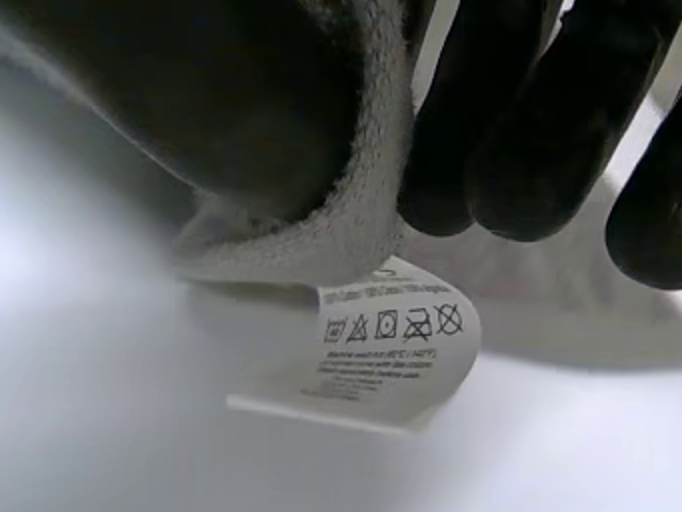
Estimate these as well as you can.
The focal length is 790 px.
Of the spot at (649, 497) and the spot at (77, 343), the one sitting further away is the spot at (649, 497).
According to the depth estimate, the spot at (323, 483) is 19.9 centimeters from the camera.
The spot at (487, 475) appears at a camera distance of 23.5 centimeters.
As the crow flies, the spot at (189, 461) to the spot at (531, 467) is 12.0 centimeters.
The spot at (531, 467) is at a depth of 24.9 centimeters.
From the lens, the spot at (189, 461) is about 18.1 centimeters away.
